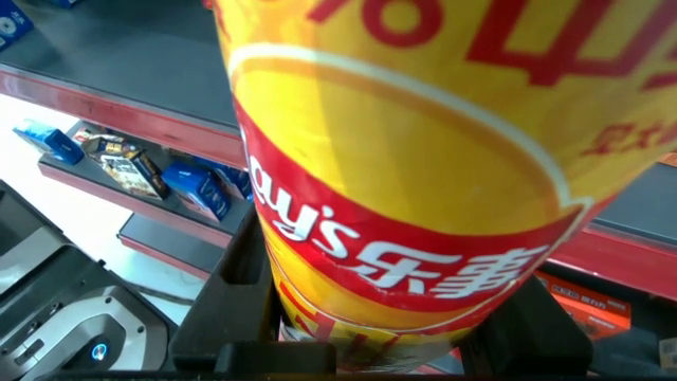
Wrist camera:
| farther from lens, the spot at pixel (112,71) or the spot at pixel (93,232) | the spot at pixel (93,232) |
| the spot at pixel (108,217) depth estimate | 1.34 m |
| sensor-to-spot at pixel (175,259) distance | 1.19 m |
| estimated depth of the spot at pixel (167,264) | 1.30 m |
| distance from camera to the spot at pixel (130,256) | 1.34 m |
| camera depth of the spot at pixel (154,239) | 1.23 m |
| d(the spot at pixel (93,232), the spot at pixel (130,256)) | 0.16 m |
